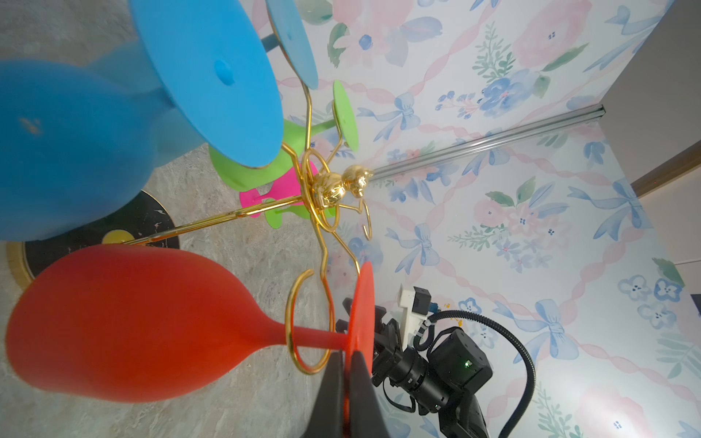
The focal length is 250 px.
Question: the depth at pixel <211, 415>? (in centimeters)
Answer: Estimated at 39 cm.

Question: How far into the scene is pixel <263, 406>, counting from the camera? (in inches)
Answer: Close to 19 in.

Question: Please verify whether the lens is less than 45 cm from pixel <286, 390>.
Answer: No.

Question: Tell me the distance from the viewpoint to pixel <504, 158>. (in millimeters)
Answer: It's roughly 830 mm from the lens.

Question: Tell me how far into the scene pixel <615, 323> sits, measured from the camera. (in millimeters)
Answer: Close to 621 mm.

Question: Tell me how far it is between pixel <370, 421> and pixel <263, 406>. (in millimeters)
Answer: Roughly 548 mm.

